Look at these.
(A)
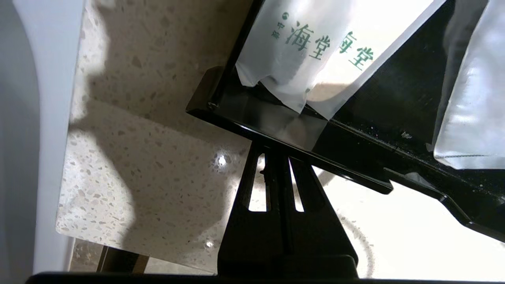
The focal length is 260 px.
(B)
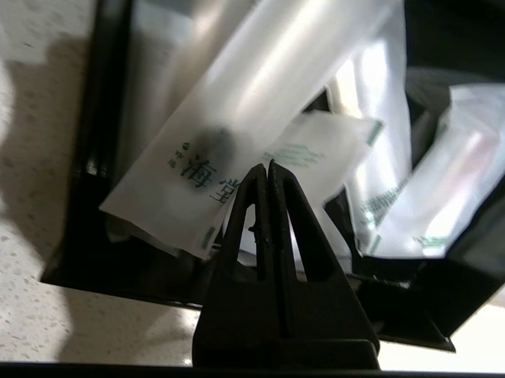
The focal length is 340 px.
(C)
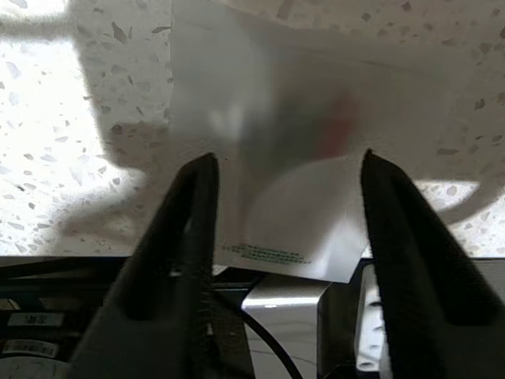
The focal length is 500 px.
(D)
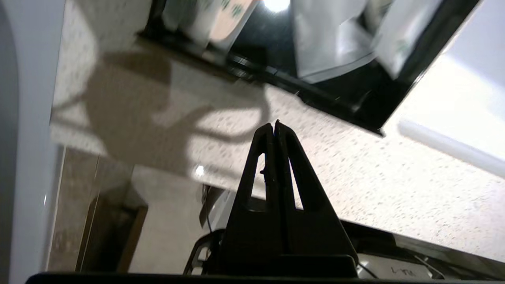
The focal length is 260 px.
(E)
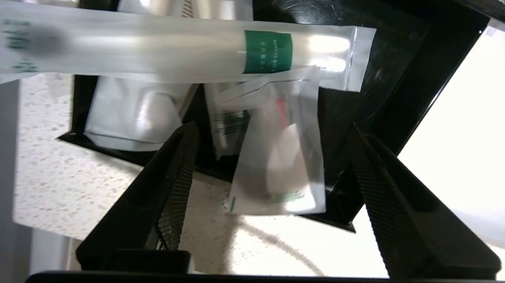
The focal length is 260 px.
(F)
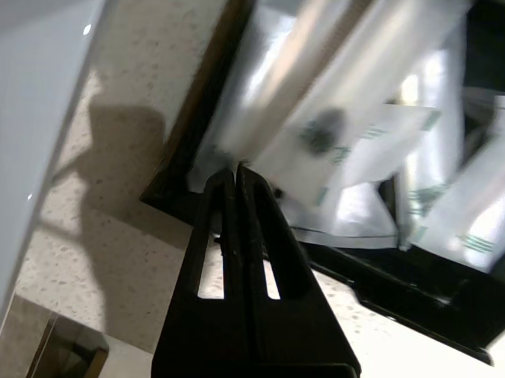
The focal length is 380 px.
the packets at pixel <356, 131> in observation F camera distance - 186 mm
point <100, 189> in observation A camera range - 167 mm
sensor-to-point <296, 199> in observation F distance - 199 mm
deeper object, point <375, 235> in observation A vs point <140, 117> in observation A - Point <375, 235> in observation A
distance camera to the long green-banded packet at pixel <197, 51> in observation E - 135 mm
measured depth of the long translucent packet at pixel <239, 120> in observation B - 127 mm
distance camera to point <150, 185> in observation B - 134 mm
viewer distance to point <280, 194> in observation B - 114 mm
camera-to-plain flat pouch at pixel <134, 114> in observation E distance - 165 mm
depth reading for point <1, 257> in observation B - 172 mm
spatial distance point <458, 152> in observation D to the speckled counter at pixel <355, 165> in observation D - 136 mm
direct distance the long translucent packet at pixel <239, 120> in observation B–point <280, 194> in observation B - 33 mm
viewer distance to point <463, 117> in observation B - 142 mm
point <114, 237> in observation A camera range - 192 mm
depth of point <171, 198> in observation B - 137 mm
